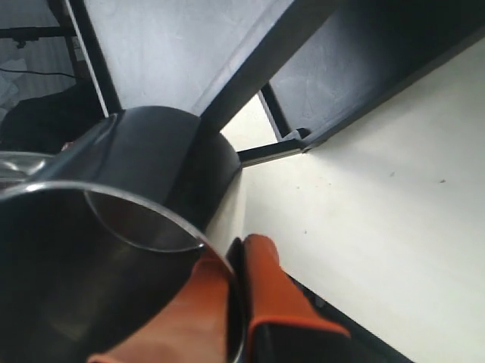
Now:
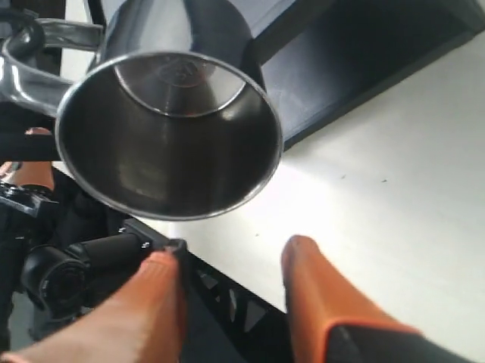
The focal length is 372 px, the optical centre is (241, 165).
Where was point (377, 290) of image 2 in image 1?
[444, 303]
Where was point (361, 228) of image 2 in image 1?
[418, 233]
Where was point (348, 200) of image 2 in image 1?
[400, 201]
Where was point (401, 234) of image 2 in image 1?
[467, 244]
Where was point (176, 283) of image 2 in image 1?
on the gripper
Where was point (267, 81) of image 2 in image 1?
[291, 66]
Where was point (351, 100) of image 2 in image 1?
[390, 86]
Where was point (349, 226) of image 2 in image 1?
[404, 231]
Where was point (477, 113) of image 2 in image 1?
out of view
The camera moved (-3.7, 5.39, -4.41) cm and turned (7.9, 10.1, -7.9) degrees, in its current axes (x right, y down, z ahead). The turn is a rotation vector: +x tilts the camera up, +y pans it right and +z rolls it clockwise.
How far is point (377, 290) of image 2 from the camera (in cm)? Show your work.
In image 1: (444, 303)
Lens distortion: small
Without the rotation = (444, 303) rotated by (-7.9, -10.1, 7.9) degrees = (352, 375)
Disparity in y = 375 − 290 = 85 px
Pixels from centre = 375 − 165 = 210 px
Depth = (focal length × move down − pixels from centre × move ahead) ÷ disparity = (372 × 5.39 − 210 × (-4.41)) ÷ 85 = (2005.08 − (-926.1)) ÷ 85 = 2931.18 ÷ 85 = 34.5 cm
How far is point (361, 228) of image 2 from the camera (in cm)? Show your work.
In image 1: (418, 233)
Lens distortion: small
Without the rotation = (418, 233) rotated by (-7.9, -10.1, 7.9) degrees = (334, 301)
Disparity in y = 301 − 228 = 73 px
Pixels from centre = 301 − 165 = 136 px
Depth = (focal length × move down − pixels from centre × move ahead) ÷ disparity = (372 × 5.39 − 136 × (-4.41)) ÷ 73 = (2005.08 − (-599.76)) ÷ 73 = 2604.84 ÷ 73 = 35.7 cm
